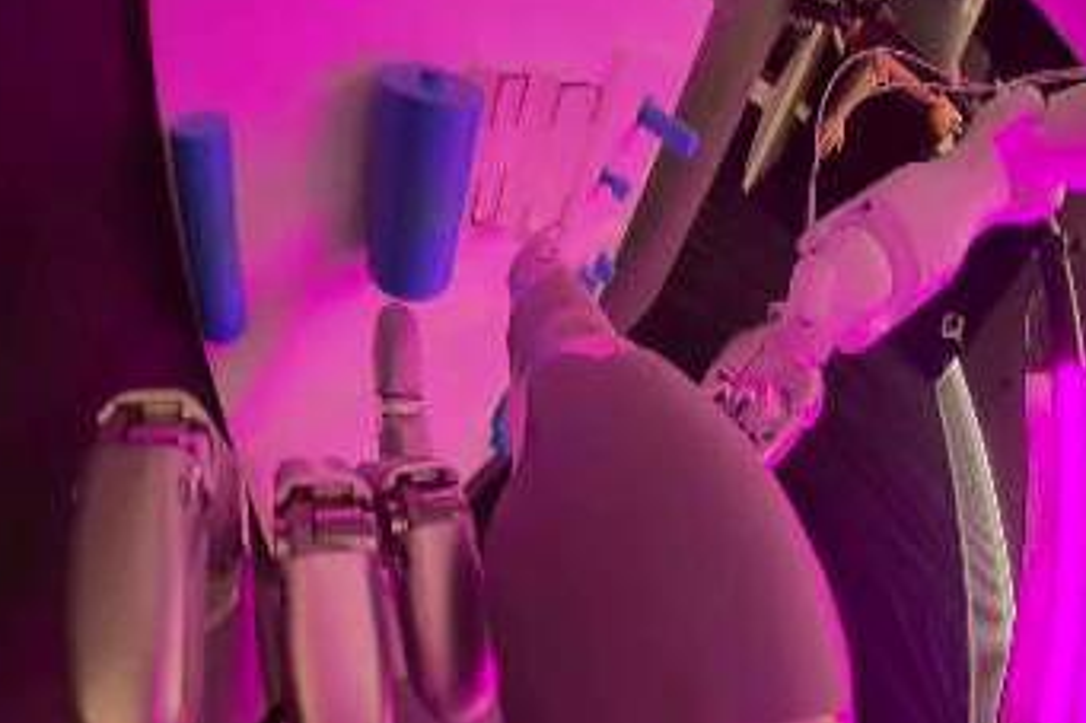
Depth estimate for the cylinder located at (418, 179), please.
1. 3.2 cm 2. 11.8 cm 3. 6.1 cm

2.

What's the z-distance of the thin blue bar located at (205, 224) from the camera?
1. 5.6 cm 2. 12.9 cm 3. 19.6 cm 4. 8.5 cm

4.

